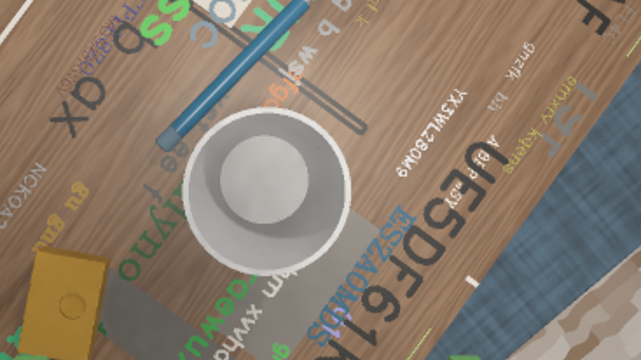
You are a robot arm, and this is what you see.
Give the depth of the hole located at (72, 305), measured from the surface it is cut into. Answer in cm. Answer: 0.3 cm
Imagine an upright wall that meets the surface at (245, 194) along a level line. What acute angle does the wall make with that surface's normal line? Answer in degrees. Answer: 0 degrees
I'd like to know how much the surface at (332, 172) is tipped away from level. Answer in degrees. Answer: 80 degrees
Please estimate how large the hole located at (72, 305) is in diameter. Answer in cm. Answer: 1.6 cm
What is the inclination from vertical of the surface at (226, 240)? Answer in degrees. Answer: 10 degrees
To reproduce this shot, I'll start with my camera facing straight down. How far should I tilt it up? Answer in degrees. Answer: 8 degrees
